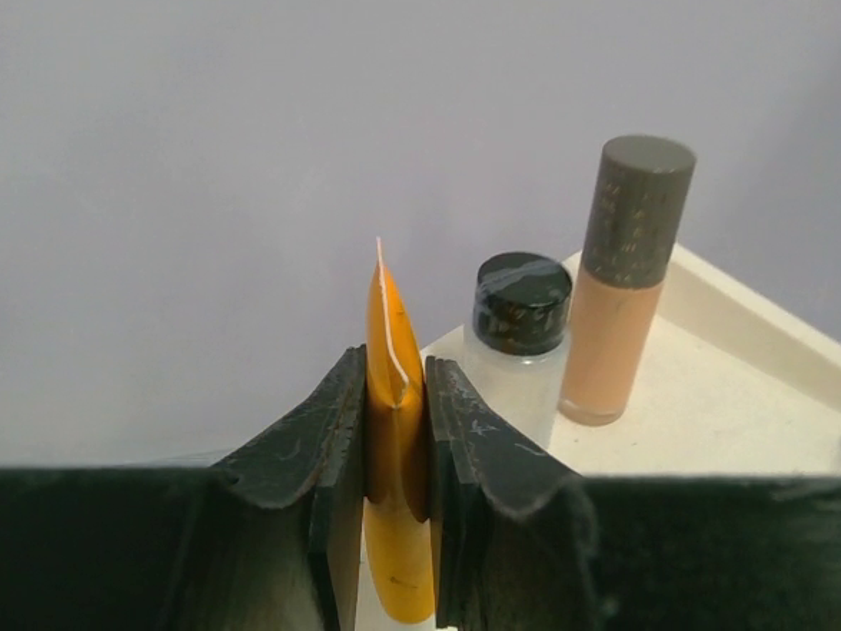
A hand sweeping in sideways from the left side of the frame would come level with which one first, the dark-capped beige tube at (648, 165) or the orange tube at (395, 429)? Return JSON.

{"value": "the orange tube"}

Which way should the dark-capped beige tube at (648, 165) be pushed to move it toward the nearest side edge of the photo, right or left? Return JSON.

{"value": "right"}

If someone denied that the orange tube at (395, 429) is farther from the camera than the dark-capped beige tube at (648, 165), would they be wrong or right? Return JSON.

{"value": "right"}

